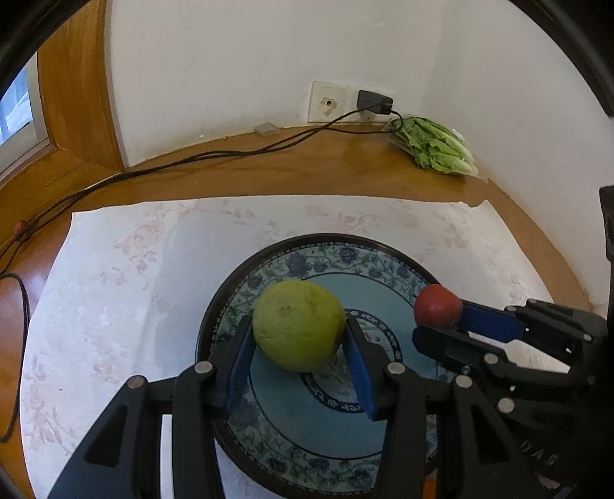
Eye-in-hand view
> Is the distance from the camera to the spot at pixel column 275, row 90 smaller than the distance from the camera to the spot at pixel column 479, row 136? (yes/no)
yes
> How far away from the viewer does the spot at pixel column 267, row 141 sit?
approximately 32.7 centimetres
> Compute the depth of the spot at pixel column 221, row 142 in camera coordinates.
approximately 31.2 centimetres
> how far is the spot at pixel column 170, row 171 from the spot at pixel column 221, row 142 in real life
approximately 10.1 centimetres
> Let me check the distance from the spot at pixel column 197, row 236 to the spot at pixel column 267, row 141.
approximately 22.5 centimetres
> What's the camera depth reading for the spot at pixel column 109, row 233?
approximately 16.7 centimetres
